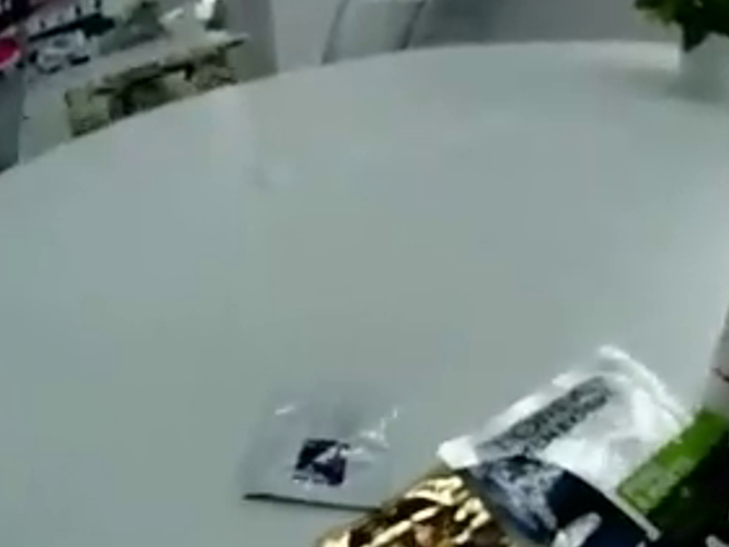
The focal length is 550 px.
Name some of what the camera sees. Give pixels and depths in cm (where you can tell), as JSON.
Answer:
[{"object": "white-topped packet", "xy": [548, 426], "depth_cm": 22.6}, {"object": "small clear sachet", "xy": [320, 449]}, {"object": "round white table", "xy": [346, 213], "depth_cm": 43.4}]

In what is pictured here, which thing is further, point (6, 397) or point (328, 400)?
point (6, 397)

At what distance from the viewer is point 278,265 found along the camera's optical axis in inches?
14.76

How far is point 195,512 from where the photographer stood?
0.210m

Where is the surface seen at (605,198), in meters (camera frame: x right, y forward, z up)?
(0.200, 0.432, 0.070)

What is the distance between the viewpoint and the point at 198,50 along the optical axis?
2.154 meters

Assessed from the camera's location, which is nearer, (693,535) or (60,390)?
(693,535)

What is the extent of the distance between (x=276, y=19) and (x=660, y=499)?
266.0cm

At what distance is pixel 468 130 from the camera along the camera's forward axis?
1.980 feet

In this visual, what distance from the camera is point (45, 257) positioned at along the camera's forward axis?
1.496 ft

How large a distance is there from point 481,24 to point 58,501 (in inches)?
124.33

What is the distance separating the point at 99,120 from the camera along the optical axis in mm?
3622

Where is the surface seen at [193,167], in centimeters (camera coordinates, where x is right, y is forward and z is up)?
(-19.2, 59.1, 12.4)

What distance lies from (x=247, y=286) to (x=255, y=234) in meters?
0.074

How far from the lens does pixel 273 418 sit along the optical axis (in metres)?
0.251

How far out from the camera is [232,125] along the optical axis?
725 mm

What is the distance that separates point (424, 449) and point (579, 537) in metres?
0.077

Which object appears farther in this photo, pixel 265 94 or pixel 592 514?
pixel 265 94
